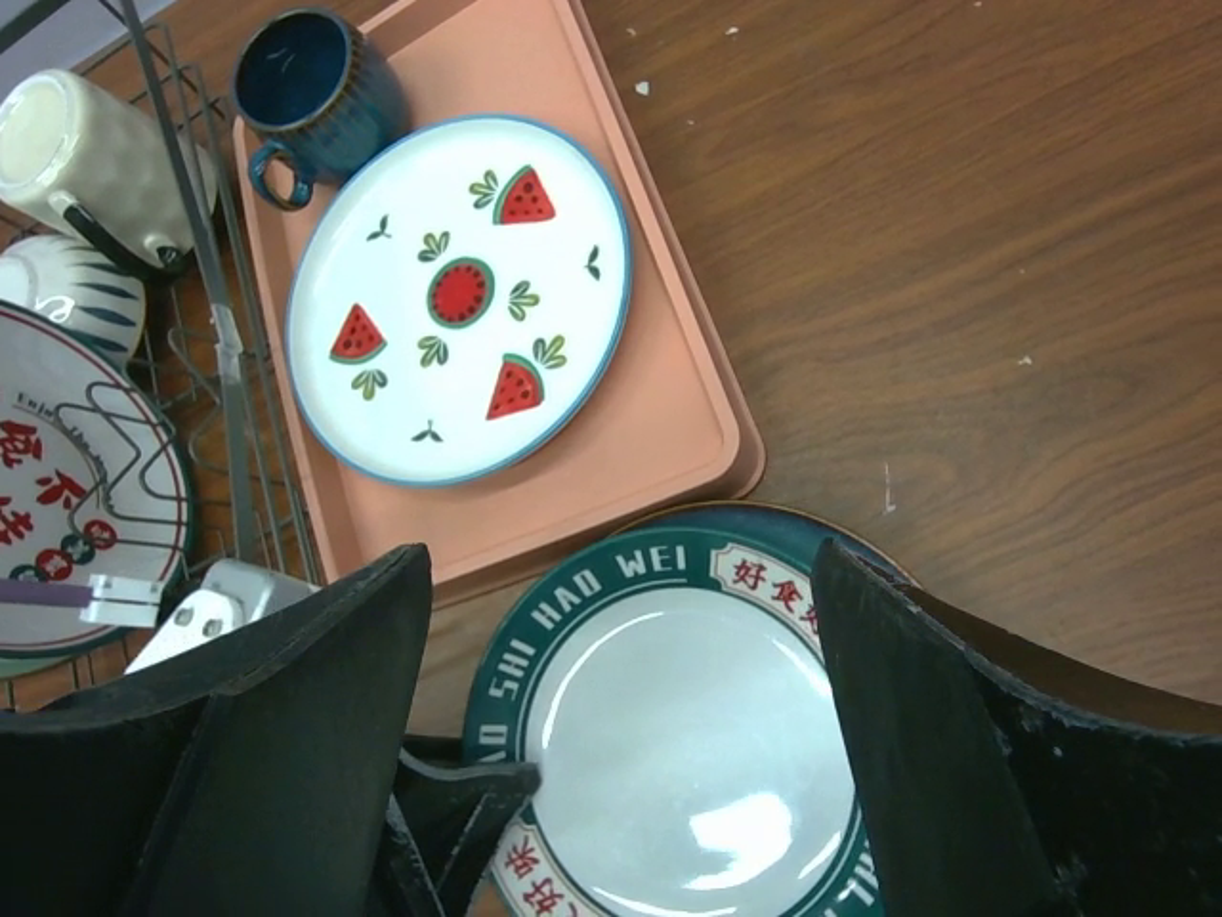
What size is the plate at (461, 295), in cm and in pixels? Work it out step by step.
Real span ≈ 20.4 cm
Opposite edges: (372, 475), (546, 126)
Span in pixels = √((546 − 372)² + (475 − 126)²) = 390 px
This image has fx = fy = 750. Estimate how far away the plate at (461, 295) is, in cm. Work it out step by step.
Depth = focal length × real span / span in pixels = 750 × 20.4 / 390 = 39.2 cm
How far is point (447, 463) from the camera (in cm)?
38.4
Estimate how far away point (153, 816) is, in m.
0.062
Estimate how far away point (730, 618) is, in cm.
33.6
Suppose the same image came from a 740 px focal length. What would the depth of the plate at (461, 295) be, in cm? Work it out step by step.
Depth = focal length × real span / span in pixels = 740 × 20.4 / 390 = 38.7 cm
